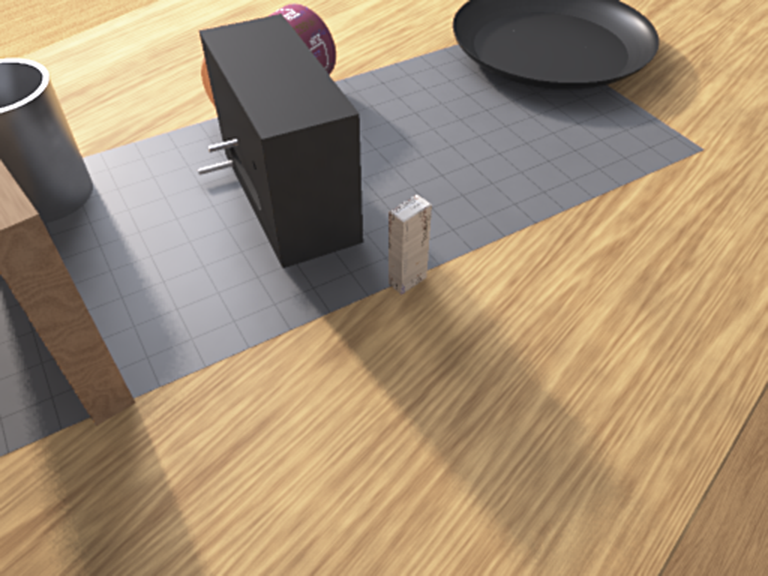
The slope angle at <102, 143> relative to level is 0°.
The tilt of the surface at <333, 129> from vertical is 1°.
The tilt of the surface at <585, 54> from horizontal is 0°.
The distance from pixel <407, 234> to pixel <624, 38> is 17.1 inches.
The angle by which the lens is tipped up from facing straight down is 42°.
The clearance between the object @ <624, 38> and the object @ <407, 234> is 9.8 inches.
